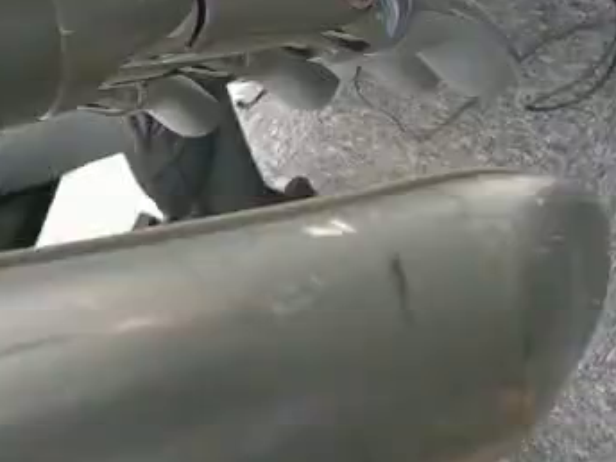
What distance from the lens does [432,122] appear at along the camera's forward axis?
3.250ft

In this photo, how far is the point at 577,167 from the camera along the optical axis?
79.3 cm

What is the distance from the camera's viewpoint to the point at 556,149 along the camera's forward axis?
821 millimetres

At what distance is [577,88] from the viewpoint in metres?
0.837

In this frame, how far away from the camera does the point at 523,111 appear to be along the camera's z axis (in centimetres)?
88.1

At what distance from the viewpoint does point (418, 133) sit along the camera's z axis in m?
1.001

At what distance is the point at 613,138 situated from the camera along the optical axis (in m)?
0.775
